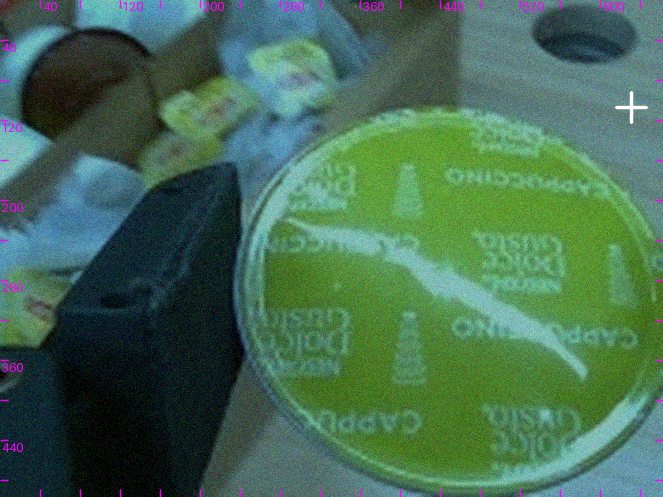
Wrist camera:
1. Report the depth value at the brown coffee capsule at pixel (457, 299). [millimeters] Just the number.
86
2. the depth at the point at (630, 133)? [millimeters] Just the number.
338
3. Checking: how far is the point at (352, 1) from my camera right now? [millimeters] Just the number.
294
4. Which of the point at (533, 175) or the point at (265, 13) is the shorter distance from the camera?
point at (533, 175)
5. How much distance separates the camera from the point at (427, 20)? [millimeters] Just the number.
276
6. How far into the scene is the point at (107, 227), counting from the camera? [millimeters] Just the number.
234
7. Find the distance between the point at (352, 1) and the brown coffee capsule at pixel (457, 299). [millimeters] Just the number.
229
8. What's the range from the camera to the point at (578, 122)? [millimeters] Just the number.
344
